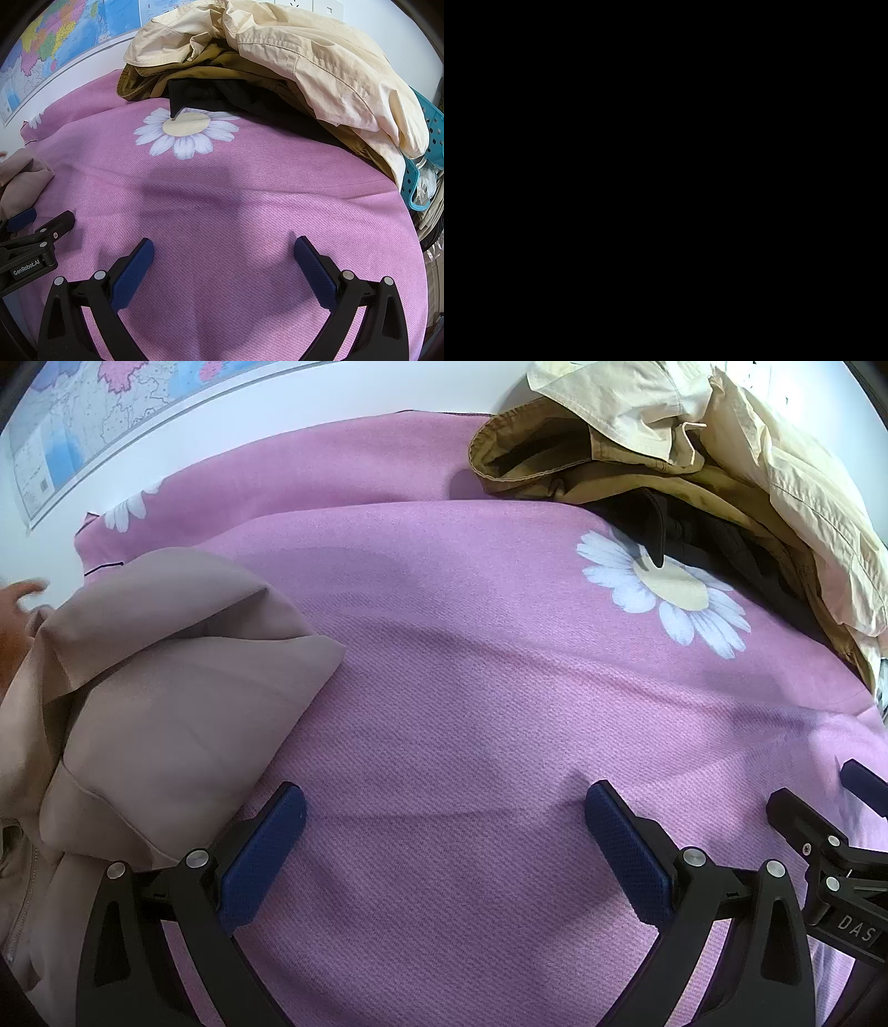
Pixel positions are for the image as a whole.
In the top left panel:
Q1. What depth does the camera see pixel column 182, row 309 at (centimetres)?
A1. About 8.5 centimetres from the camera.

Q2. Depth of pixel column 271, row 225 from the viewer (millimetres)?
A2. 117 millimetres.

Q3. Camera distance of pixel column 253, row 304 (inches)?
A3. I'd say 3.4 inches.

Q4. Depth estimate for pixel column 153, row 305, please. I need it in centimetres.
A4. Somewhere near 8.6 centimetres.

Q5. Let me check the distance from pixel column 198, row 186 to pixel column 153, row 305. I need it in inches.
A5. About 3.8 inches.

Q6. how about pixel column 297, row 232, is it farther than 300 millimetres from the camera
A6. no

